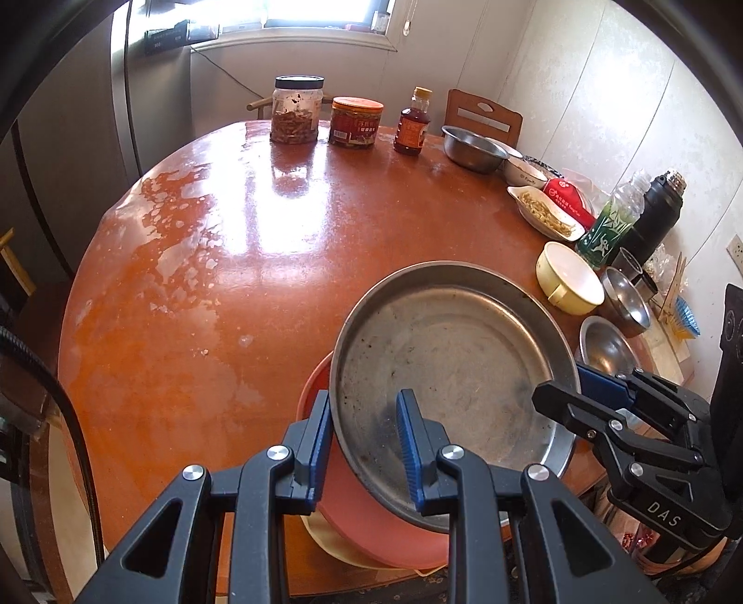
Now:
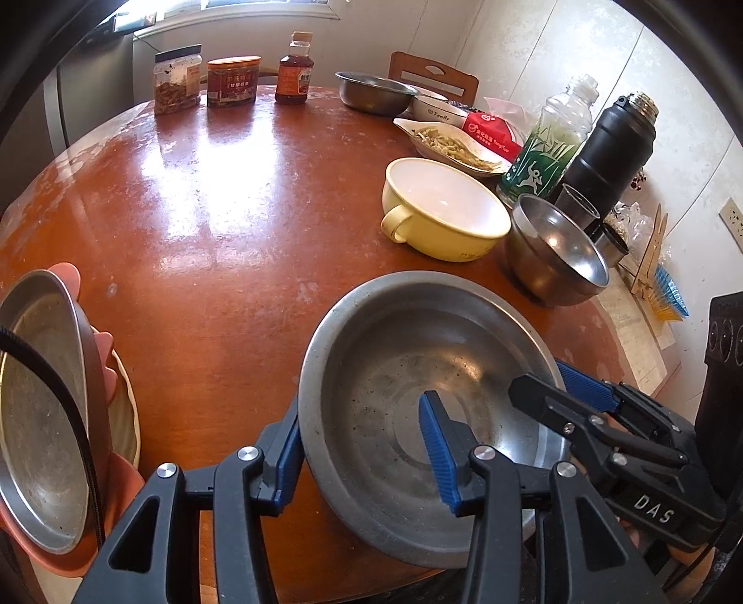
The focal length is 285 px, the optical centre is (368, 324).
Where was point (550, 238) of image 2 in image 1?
[619, 296]
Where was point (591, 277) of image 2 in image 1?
[641, 321]
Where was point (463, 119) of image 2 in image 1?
[544, 183]
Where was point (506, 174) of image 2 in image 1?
[584, 240]
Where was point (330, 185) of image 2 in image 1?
[496, 254]
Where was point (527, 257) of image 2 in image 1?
[611, 313]
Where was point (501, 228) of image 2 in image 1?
[600, 296]
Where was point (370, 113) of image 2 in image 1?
[469, 169]
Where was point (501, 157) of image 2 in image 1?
[575, 220]
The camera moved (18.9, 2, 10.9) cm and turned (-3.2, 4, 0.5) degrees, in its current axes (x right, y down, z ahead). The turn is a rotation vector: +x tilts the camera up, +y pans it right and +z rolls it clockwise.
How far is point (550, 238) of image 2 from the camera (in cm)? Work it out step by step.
In image 1: (619, 296)
Lens distortion: too large to triangulate
Depth by eye ≈ 24.1 cm
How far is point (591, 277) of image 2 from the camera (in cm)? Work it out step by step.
In image 1: (641, 321)
Lens distortion: too large to triangulate
Depth by eye ≈ 21.6 cm
